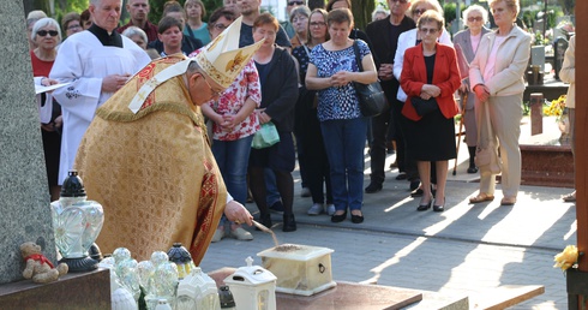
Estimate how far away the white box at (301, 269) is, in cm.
541.4
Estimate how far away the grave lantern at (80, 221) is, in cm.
398.0
